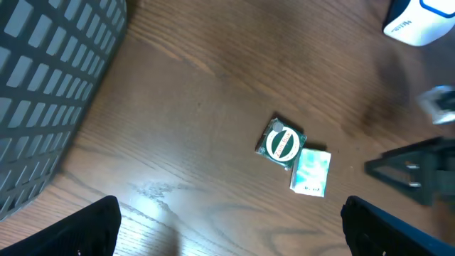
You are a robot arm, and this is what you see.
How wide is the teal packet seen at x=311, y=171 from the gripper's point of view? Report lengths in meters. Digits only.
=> 0.057
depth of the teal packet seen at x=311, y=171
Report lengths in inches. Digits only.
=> 14.9
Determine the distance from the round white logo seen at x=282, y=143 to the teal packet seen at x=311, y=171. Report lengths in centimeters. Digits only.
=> 6.7
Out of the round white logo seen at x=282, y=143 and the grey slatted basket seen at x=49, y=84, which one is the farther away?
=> round white logo
